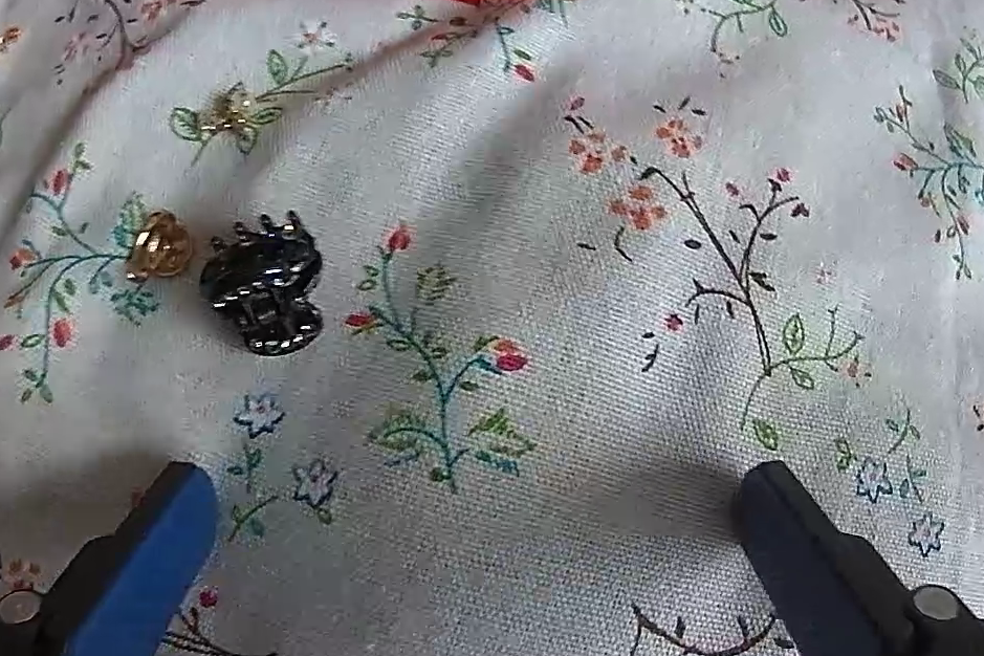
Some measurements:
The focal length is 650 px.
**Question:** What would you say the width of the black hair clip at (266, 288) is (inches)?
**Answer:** about 0.9 in

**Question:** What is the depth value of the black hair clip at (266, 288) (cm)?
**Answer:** about 11.9 cm

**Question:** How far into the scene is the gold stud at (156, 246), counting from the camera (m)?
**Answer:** about 0.129 m

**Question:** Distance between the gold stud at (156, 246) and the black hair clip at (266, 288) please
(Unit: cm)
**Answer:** about 3.4 cm

